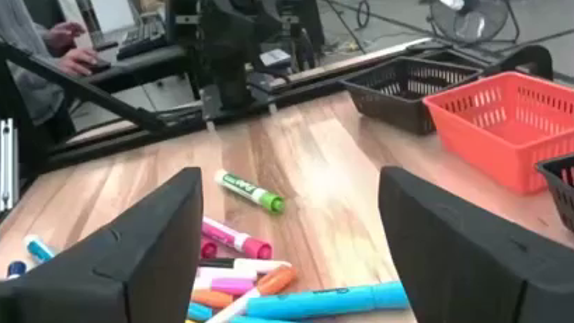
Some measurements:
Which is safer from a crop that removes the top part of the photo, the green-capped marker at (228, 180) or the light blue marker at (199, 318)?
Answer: the light blue marker
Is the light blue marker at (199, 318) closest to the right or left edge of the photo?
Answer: left
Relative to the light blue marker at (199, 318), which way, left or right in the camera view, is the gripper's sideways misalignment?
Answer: right
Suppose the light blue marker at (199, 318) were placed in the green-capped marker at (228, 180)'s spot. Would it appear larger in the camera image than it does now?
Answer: no
